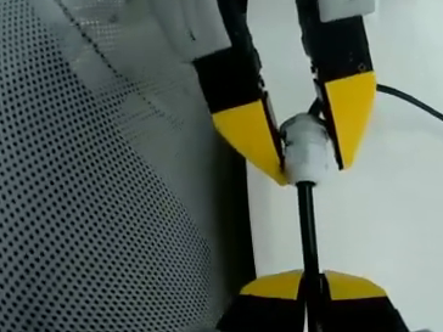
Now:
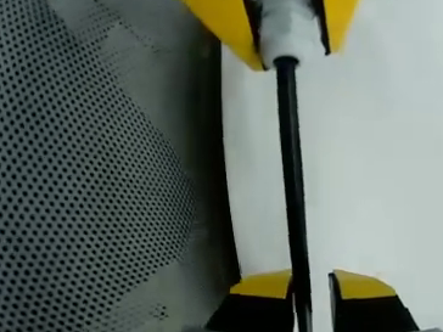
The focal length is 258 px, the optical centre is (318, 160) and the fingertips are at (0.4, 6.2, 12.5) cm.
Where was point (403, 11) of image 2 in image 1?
[409, 89]
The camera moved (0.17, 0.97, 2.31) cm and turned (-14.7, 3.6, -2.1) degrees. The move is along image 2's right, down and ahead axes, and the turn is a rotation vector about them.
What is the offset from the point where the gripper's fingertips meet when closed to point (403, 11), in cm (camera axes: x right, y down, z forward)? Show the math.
In image 1: (409, 89)
Lens distortion: too large to triangulate
Depth by eye ≈ 23.1 cm
Right of the camera ≈ 9.1 cm
Down from the camera ≈ -15.9 cm
Offset = (right, down, depth) − fingertips = (9.1, -15.9, 23.1) − (0.4, 6.2, 12.5) = (8.7, -22.1, 10.6) cm
Would closing now pinch that exact spot? no
